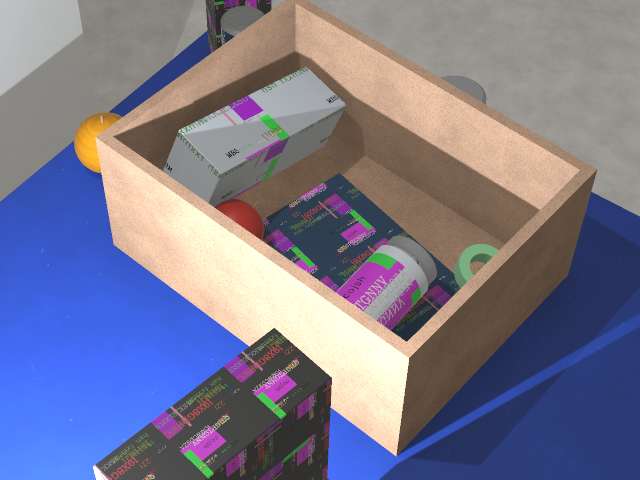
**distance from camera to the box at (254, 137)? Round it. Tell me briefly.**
1.3 metres or so.

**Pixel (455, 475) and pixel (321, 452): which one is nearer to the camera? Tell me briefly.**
pixel (321, 452)

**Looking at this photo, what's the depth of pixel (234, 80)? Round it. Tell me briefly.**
Approximately 1.4 metres.

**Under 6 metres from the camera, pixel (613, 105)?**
Yes.

